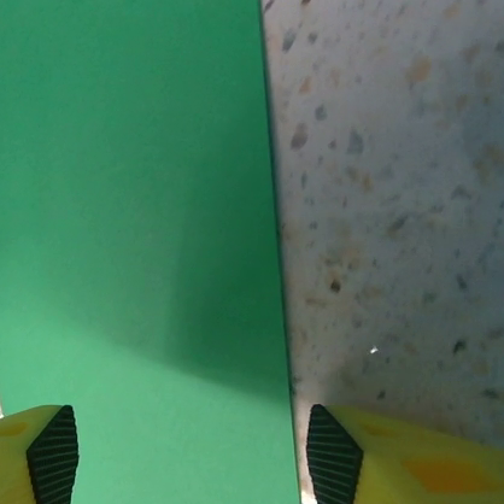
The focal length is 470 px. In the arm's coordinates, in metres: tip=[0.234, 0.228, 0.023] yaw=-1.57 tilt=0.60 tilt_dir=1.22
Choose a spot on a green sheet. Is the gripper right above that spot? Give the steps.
Green sheet: at (99, 92)
Spot straight below the gripper: (230, 391)
Gap right in the picture ≈ -0.033 m
Gap up in the picture ≈ 0.065 m
Picture right, in the arm's axes = (cos(yaw), sin(yaw)) = (cos(-1.57), sin(-1.57)) = (0.001, -1.000)
Picture up, in the arm's axes = (-sin(yaw), cos(yaw)) = (1.000, 0.001)
Move = gap right · picture right + gap up · picture up = -0.033 · (0.001, -1.000) + 0.065 · (1.000, 0.001) = (0.065, 0.033) m
New position = tip + move = (0.234, 0.228) + (0.065, 0.033) = (0.299, 0.261) m
Length of the move = √(0.065² + 0.033²) = 0.073 m
Lined up (within 0.02 m)? 0.073 ≥ 0.02, so no
